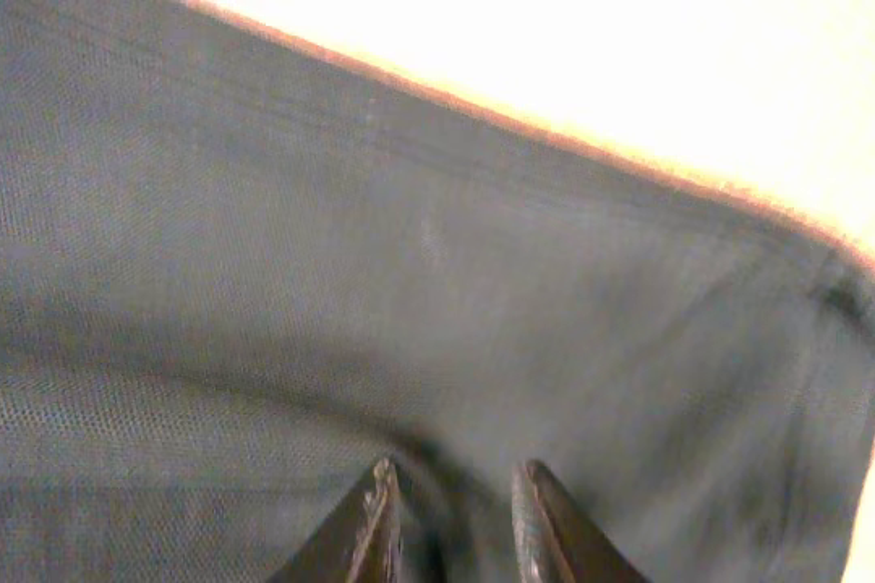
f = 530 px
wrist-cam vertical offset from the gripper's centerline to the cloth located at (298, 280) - 2.3 cm up
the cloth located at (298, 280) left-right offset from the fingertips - 3.9 cm to the left
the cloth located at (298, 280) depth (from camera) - 12.1 cm
